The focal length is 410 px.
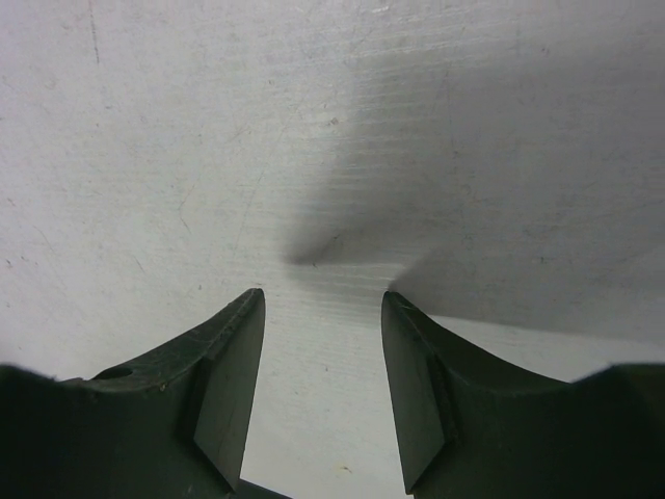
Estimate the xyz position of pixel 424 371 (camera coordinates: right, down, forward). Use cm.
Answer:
(1.9, 2.5, 8.4)

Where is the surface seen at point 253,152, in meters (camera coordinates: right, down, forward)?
(-0.025, -0.030, 0.130)

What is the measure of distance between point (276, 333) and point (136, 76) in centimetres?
12.1

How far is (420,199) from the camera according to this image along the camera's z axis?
11.7 centimetres

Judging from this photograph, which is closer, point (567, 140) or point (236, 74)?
point (567, 140)

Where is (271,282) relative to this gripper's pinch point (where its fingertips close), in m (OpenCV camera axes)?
(-0.021, -0.005, 0.021)

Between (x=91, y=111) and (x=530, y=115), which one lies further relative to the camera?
(x=91, y=111)

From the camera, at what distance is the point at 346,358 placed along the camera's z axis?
0.185 m

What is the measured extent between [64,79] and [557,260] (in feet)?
0.556

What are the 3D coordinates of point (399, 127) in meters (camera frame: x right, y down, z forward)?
(0.018, -0.031, 0.106)

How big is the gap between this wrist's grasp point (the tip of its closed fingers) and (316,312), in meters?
0.024

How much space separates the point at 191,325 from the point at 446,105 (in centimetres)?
18.0

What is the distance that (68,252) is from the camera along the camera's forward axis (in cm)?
22.3

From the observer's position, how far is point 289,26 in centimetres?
10.0

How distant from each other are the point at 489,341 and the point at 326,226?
7.0 cm

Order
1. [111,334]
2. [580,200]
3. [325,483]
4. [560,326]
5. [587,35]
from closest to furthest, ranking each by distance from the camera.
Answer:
[587,35], [580,200], [560,326], [111,334], [325,483]

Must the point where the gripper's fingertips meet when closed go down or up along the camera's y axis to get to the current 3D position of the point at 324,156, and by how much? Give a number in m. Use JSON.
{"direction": "up", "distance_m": 0.046}

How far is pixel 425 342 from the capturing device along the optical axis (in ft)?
0.304

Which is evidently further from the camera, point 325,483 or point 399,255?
point 325,483

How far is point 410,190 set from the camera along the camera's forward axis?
0.383 feet

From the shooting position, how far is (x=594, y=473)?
38 mm

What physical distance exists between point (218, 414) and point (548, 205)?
0.094 m

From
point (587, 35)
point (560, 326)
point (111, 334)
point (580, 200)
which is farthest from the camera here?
point (111, 334)

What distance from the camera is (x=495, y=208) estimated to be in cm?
11.0

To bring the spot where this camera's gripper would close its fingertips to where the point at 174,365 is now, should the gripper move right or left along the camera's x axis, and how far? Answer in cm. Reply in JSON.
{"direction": "left", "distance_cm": 2.7}

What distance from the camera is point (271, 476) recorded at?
1.127 ft

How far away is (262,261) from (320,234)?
0.034m
